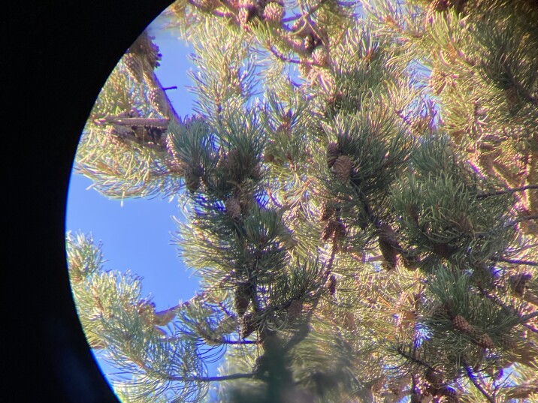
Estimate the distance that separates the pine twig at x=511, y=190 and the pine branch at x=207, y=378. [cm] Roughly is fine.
53cm.
